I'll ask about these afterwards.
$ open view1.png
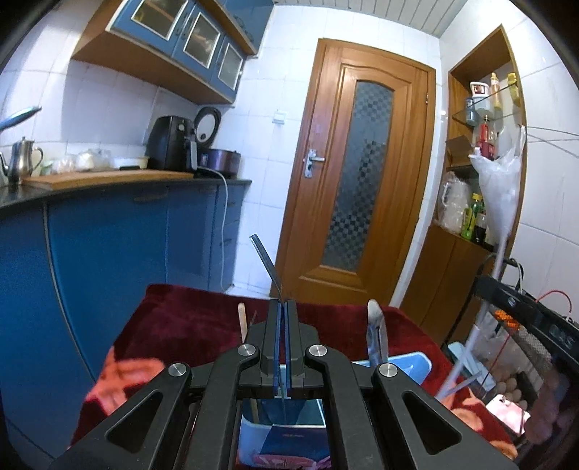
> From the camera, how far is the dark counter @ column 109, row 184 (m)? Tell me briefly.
The dark counter @ column 109, row 184 sits about 0.416 m away.
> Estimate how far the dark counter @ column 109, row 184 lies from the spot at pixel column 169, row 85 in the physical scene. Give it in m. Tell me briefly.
I get 0.932 m.
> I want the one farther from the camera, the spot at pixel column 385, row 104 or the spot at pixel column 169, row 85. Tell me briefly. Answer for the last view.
The more distant is the spot at pixel column 385, row 104.
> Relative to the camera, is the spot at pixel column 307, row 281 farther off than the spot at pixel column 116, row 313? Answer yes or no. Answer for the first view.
Yes
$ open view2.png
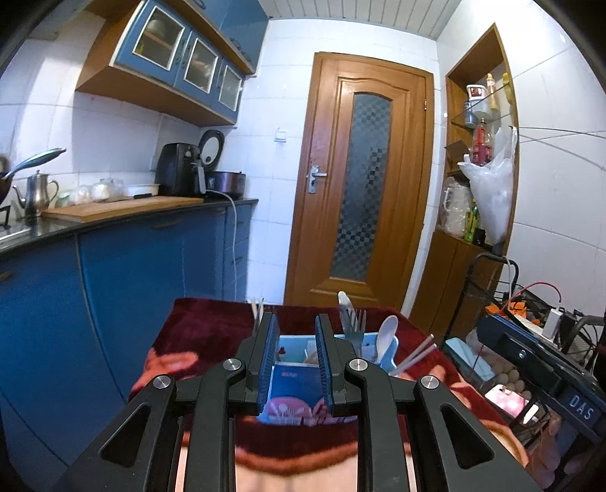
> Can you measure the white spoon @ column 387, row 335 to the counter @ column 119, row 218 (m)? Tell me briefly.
I'd say 0.678 m.
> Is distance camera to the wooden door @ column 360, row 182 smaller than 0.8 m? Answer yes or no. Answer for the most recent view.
No
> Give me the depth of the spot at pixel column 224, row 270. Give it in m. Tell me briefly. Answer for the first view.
That's 1.424 m.
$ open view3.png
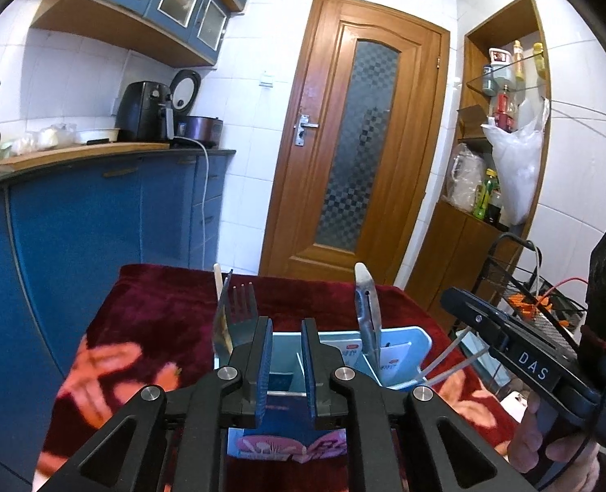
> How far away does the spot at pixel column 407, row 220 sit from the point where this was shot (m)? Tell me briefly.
It's about 1.416 m away.
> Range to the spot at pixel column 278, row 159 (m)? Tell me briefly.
I'd say 1.355 m.
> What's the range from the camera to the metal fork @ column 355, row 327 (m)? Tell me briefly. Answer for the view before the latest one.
Approximately 0.298 m.
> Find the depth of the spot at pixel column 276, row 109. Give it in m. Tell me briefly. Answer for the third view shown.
It's roughly 1.275 m from the lens.
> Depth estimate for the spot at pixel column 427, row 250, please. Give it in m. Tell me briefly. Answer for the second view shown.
1.429 m.
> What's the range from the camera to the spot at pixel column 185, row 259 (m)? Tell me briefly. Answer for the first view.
It's about 0.927 m away.
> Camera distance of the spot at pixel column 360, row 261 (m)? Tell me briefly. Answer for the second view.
About 1.543 m from the camera.
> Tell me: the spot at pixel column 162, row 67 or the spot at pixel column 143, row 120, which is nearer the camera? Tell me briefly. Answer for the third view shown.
The spot at pixel column 143, row 120 is in front.
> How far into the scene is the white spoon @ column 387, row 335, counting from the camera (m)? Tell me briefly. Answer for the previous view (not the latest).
About 0.299 m from the camera.
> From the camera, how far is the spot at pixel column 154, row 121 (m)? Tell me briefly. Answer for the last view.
The camera is 0.826 m from the spot at pixel column 154, row 121.
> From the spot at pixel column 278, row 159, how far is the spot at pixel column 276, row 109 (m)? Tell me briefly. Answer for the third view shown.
They're about 0.296 m apart.
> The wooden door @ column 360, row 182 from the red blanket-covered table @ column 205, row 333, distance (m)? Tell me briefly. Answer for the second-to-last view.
Roughly 1.308 m.
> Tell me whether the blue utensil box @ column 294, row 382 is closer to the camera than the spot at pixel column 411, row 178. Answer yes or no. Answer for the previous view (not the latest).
Yes
